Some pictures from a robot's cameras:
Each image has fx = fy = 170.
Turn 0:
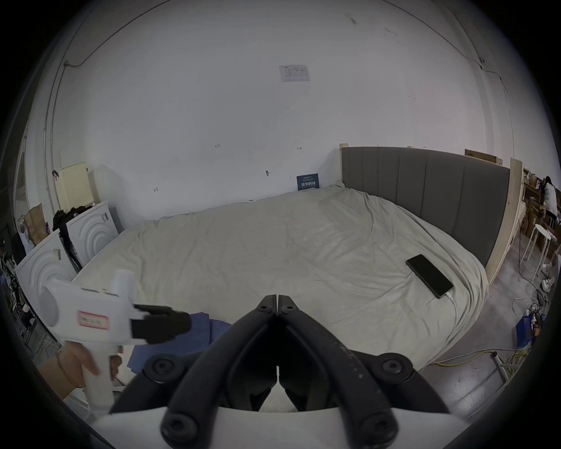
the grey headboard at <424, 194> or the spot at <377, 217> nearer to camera I'd say the grey headboard at <424, 194>.
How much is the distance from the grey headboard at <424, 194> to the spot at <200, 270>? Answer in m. roughly 0.838 meters
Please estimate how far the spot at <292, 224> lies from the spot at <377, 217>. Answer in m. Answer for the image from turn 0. Estimated: 0.366 meters.
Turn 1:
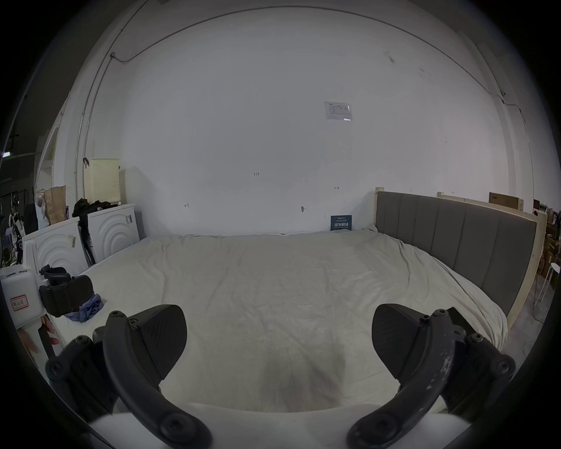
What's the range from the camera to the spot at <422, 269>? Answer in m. I'd say 0.495 meters.
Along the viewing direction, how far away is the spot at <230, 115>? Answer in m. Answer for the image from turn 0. The camera is 1.017 meters from the spot at <230, 115>.
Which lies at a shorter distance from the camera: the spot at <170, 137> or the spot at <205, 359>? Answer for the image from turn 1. Should be the spot at <205, 359>.
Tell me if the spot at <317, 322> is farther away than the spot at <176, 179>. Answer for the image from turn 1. No.
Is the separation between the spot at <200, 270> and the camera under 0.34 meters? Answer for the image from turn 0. No.
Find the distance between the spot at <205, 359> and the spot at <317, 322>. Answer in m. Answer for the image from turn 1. I get 0.296 meters.
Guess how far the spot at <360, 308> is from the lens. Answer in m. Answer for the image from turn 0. Approximately 0.308 meters.
